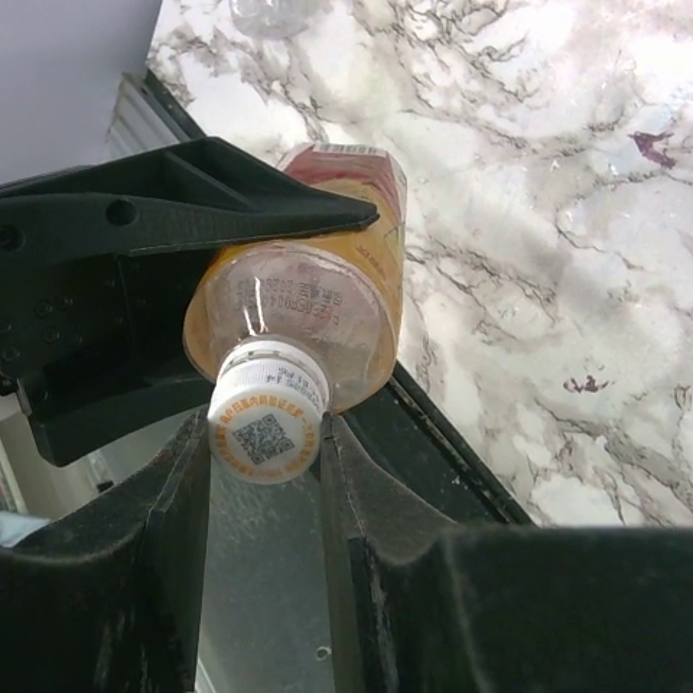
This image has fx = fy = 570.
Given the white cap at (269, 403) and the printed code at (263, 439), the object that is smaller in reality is the printed code.
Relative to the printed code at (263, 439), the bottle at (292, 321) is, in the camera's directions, 0.7 centimeters right, 3.0 centimeters up and 3.0 centimeters forward.
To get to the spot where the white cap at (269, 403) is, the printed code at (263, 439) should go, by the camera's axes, 0.2 centimeters right, 0.9 centimeters up and 0.4 centimeters back.
